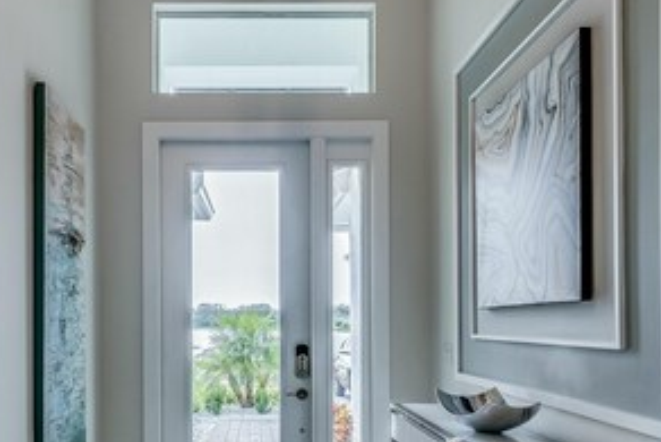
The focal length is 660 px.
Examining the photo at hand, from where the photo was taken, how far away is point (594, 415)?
1844 mm

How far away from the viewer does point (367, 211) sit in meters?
3.70

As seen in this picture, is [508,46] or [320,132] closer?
[508,46]

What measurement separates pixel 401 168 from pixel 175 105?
127 cm

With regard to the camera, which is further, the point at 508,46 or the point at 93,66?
the point at 93,66

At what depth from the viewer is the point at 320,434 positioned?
350 centimetres

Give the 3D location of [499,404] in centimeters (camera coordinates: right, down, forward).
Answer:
(54, 60, 215)

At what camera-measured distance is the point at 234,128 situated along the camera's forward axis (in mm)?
3646

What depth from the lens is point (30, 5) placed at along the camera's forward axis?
8.39 feet

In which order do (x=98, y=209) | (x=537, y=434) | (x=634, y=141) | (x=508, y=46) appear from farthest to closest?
(x=98, y=209) → (x=508, y=46) → (x=537, y=434) → (x=634, y=141)

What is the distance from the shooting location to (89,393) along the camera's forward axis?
10.3ft

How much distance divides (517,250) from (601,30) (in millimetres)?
741

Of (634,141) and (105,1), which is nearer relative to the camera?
(634,141)

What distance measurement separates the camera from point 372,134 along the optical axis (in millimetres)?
3738

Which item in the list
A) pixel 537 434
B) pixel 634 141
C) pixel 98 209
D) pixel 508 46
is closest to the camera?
pixel 634 141

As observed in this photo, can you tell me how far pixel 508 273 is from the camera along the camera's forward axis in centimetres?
246

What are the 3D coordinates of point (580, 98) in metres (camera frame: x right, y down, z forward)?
(0.68, -0.32, 1.99)

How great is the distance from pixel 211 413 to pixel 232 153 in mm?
1445

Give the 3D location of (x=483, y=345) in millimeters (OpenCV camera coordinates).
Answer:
(612, 520, 2750)

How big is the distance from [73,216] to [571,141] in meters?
2.03

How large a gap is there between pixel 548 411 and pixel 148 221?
226 cm

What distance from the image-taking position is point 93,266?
11.1 ft

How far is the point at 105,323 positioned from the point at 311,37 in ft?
6.40
